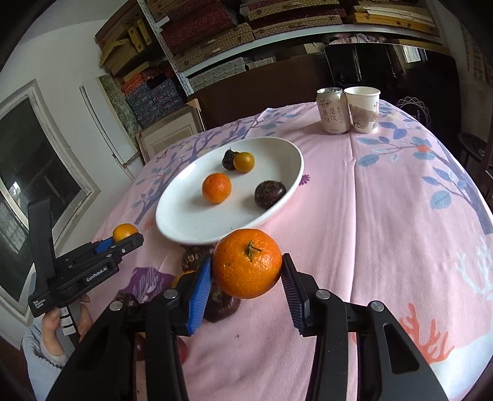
how wide the small orange at x=247, y=258 is? A rough figure will do. Tell me briefly. About 4 centimetres, judging by the image.
Distance between the can at x=331, y=99 and the chestnut at x=269, y=192 please
A rough figure will do. Tell me briefly. 23 centimetres
Which has more distance from the camera: the can or the paper cup? Answer in a sentence. The can is the more distant one.
